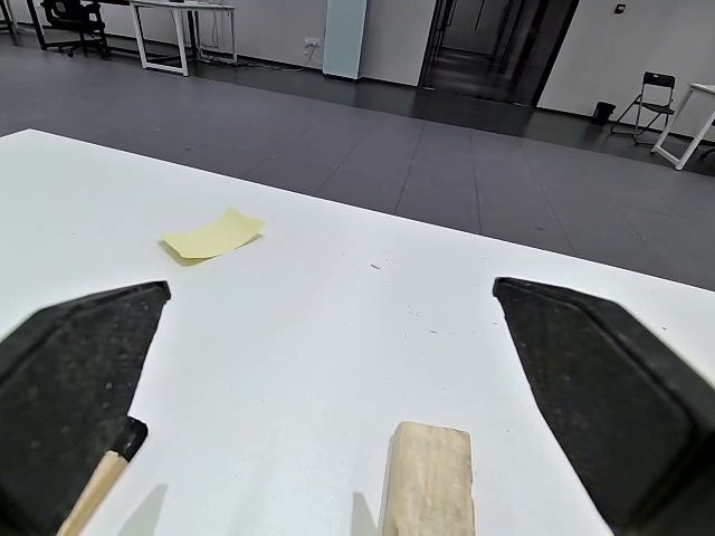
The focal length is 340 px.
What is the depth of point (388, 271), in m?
0.33
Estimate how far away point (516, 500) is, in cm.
17.6
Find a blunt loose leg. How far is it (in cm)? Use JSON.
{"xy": [428, 475], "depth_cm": 16.6}
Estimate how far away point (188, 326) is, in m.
0.24
